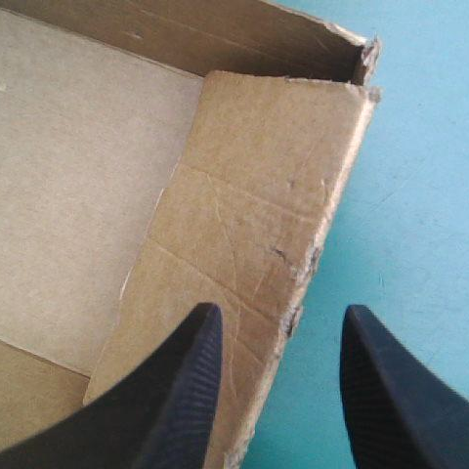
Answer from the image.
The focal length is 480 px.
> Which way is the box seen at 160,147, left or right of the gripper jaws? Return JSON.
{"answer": "left"}
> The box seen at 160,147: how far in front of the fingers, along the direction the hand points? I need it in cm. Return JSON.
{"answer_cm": 15.2}
